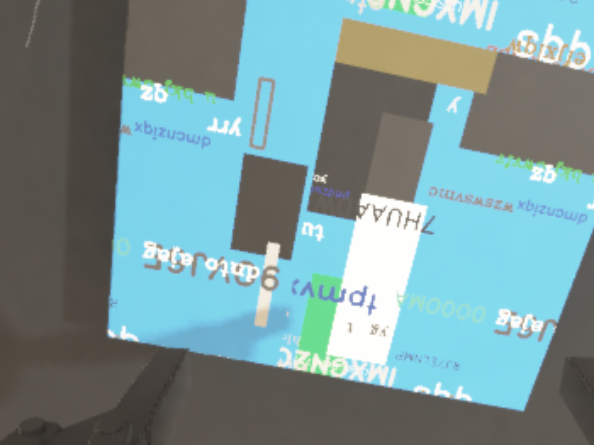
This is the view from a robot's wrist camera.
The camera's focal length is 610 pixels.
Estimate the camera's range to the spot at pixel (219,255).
24.8 centimetres
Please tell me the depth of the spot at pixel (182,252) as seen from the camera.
24.9 centimetres
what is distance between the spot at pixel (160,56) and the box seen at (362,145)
7.8 centimetres
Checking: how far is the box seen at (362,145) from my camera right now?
23.1 centimetres
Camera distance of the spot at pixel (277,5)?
21.9 centimetres
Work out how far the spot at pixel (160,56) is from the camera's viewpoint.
22.7 centimetres
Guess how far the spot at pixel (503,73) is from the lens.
22.0 centimetres
